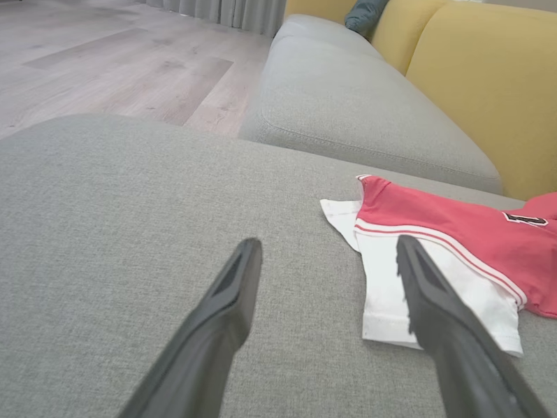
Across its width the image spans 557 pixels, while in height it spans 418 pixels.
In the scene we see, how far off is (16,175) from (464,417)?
0.37 metres

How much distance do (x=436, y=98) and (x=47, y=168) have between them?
1184 millimetres

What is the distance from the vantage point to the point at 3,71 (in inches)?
56.61

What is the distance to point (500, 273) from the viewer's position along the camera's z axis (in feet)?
0.84

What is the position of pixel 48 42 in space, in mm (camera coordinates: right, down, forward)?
(-1148, -838, 1855)

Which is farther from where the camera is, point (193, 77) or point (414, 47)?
point (193, 77)

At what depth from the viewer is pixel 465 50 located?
3.406ft

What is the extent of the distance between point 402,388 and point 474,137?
87.8 cm

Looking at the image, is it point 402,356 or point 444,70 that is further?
point 444,70

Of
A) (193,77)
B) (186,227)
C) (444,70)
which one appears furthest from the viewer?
(193,77)

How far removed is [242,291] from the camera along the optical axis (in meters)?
0.09

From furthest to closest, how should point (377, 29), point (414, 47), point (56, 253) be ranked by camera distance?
1. point (377, 29)
2. point (414, 47)
3. point (56, 253)

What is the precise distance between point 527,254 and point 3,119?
1.40 metres

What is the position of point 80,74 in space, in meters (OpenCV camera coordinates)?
(-0.845, -0.578, 1.582)

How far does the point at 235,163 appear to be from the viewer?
1.282 ft

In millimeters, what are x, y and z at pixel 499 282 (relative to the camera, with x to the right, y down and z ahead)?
(175, 59, 247)

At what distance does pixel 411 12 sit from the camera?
162.6 centimetres

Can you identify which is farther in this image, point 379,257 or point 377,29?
point 377,29

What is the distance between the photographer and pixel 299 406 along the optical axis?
0.601 feet

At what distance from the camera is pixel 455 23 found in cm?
115.0

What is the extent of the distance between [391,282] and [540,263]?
15.6 cm

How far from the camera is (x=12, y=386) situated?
0.18 metres

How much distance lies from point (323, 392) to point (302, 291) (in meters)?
0.07
